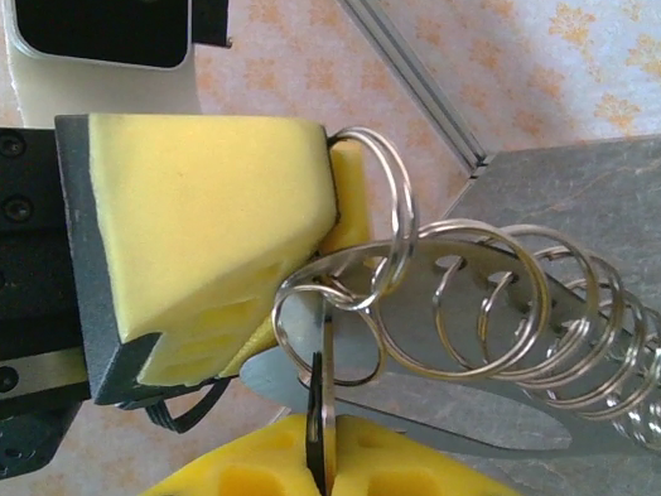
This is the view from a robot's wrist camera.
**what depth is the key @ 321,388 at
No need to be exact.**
8 cm.

